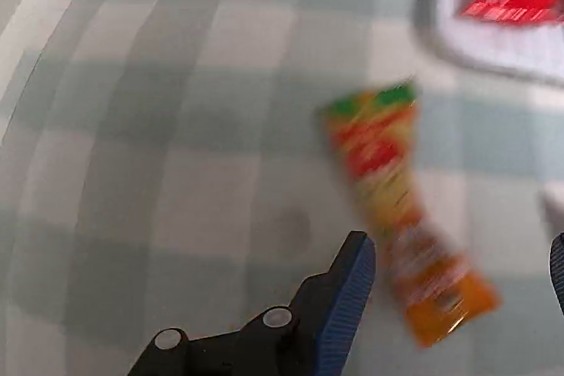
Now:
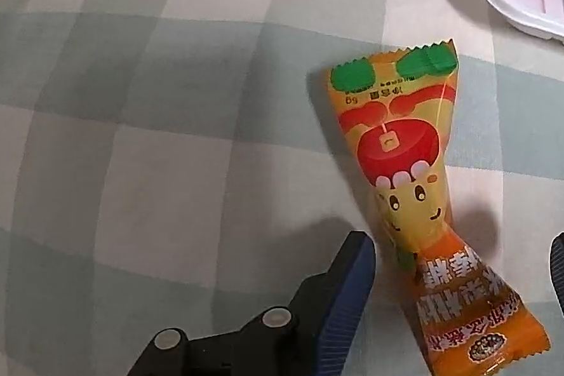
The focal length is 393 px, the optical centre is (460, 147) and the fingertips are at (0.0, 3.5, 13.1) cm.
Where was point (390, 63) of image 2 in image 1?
[370, 94]
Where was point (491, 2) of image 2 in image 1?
[451, 45]
